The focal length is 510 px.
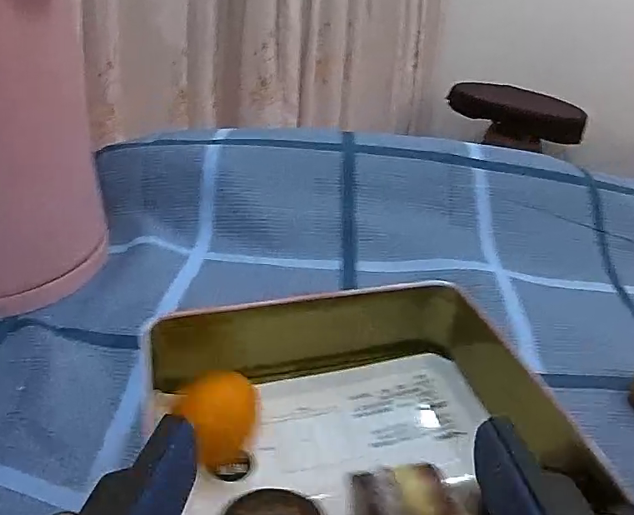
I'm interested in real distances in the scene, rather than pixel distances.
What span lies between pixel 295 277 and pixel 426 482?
19.7 cm

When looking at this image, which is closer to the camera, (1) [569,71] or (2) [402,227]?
(2) [402,227]

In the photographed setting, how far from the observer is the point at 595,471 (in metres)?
0.150

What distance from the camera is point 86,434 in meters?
0.204

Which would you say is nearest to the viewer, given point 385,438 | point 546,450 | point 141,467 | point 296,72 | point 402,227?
point 141,467

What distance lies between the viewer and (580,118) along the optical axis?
6.098 feet

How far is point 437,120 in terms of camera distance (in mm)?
2565

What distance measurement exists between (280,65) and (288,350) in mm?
1339

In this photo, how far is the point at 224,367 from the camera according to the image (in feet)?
0.788

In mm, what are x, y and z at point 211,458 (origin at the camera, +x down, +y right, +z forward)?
(78, -42, 188)

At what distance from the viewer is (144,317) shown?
28.2 cm

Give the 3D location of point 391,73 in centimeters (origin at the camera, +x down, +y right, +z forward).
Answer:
(-80.9, 32.3, 213.8)

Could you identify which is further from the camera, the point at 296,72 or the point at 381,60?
the point at 381,60

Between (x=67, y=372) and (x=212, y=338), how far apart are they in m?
0.084

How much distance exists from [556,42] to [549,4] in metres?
0.196

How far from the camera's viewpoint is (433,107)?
2537 mm

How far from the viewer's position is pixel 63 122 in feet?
0.907
